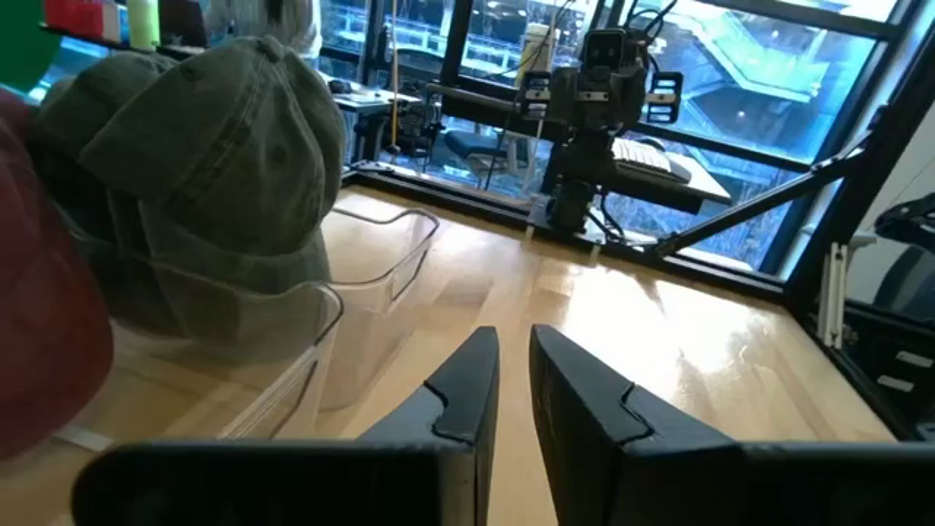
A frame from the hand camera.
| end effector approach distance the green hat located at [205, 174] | 0.18 metres |
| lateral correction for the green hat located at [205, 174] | left |
